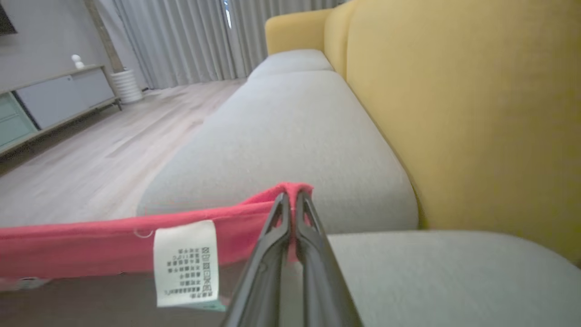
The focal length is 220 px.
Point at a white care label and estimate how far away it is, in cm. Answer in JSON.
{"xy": [186, 261], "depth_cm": 9.5}
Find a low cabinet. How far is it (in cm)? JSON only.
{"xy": [54, 100], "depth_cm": 174.0}
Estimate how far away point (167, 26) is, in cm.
285.6
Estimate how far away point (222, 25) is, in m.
2.832
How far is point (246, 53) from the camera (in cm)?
300.3
